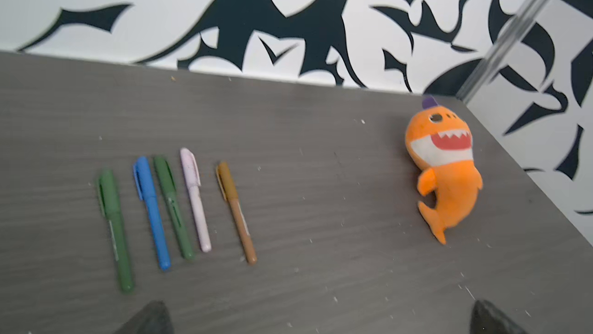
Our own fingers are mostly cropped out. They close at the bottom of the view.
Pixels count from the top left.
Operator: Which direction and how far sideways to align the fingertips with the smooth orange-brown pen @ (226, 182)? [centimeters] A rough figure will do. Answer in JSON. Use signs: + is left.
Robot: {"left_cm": 11}
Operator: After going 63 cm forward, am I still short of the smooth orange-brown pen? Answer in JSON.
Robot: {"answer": false}
